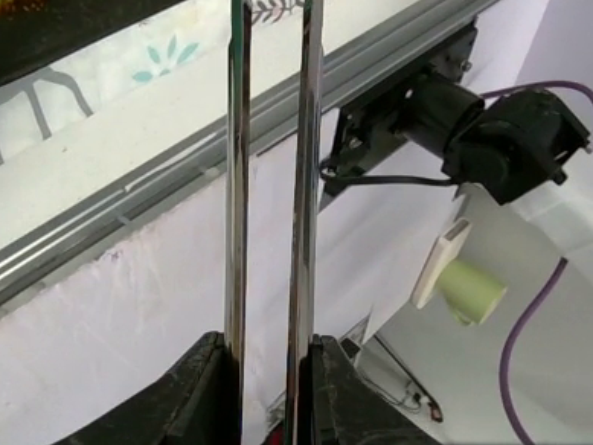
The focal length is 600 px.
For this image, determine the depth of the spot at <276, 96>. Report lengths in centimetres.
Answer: Roughly 41.1cm.
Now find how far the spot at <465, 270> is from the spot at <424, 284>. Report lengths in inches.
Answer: Roughly 3.0in.
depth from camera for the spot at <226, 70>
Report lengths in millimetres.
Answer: Roughly 348mm.
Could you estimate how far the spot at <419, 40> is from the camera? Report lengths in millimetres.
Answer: Roughly 525mm.
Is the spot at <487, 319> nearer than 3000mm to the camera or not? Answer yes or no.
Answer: Yes.
